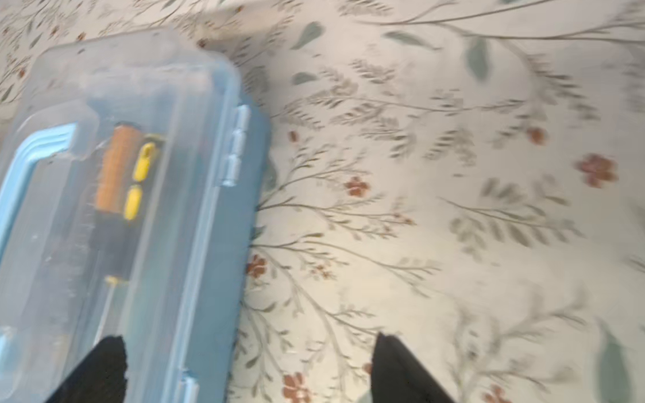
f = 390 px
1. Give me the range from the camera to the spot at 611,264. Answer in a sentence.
The distance from the camera to the spot at 611,264 is 0.229 meters.
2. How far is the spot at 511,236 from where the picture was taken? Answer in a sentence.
The z-distance from the camera to the spot at 511,236 is 0.244 meters.
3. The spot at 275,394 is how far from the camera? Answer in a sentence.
The spot at 275,394 is at a depth of 0.264 meters.
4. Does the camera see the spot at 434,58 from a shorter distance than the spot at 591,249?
no
